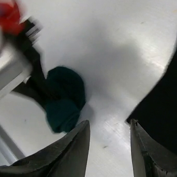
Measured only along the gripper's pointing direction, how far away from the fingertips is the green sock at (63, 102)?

9.9 cm

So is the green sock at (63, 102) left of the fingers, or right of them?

left

